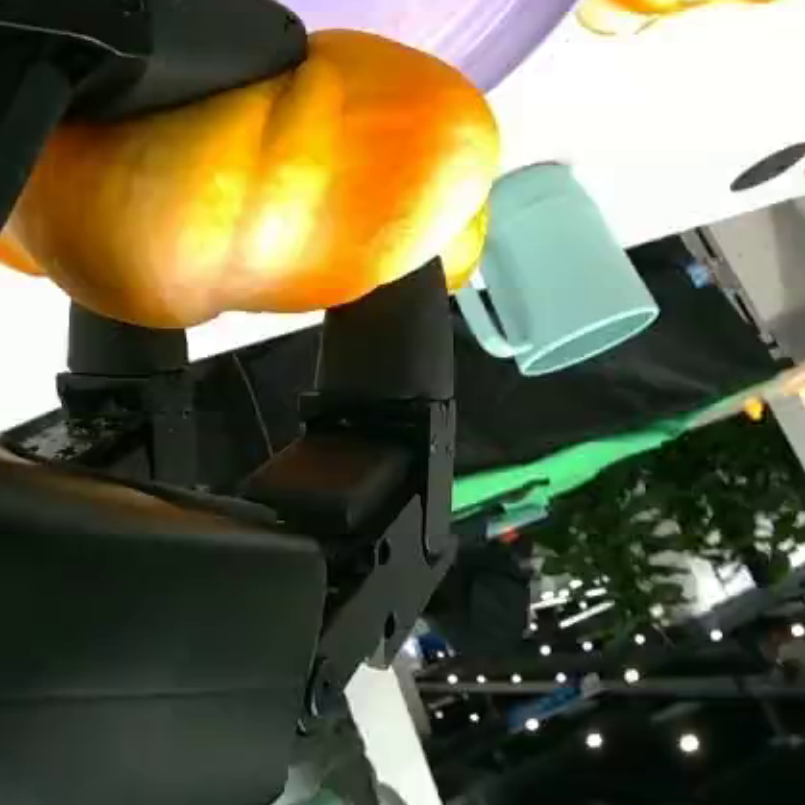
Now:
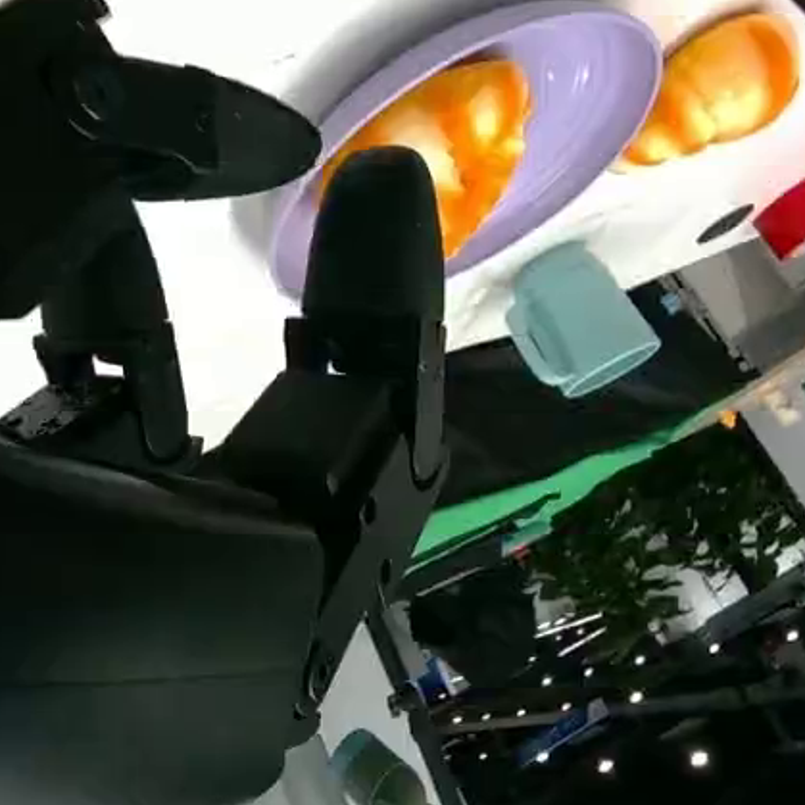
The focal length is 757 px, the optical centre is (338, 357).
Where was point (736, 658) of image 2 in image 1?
[737, 648]
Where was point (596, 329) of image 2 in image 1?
[573, 287]
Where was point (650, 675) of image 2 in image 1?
[648, 655]
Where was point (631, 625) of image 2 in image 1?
[631, 609]
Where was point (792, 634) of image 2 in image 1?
[798, 630]
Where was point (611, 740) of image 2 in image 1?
[603, 715]
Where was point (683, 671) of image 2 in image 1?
[681, 655]
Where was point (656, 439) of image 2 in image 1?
[665, 427]
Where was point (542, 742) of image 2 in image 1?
[534, 710]
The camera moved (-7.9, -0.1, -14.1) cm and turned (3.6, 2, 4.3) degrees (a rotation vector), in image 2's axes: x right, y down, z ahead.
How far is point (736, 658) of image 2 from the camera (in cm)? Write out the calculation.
Same point in image 1: (737, 648)
Lens distortion: small
Corrected for the turn = (737, 648) rotated by (-3.6, -2, -4.3) degrees = (736, 668)
Parallax in y = 668 − 658 = 10 px
Pixels from centre = 668 − 357 = 311 px
Depth = (focal length × move down − pixels from centre × move ahead) / parallax = (757 × (-0.1) − 311 × (-14.1)) / 10 = (-75.7 − (-4385.1)) / 10 = 4309.4 / 10 = 430.9 cm
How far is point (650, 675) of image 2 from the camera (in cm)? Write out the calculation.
Same point in image 1: (648, 655)
Lens distortion: small
Corrected for the turn = (648, 655) rotated by (-3.6, -2, -4.3) degrees = (649, 683)
Parallax in y = 683 − 675 = 8 px, too small to triangulate
Estimated depth ≈ 452.0 cm
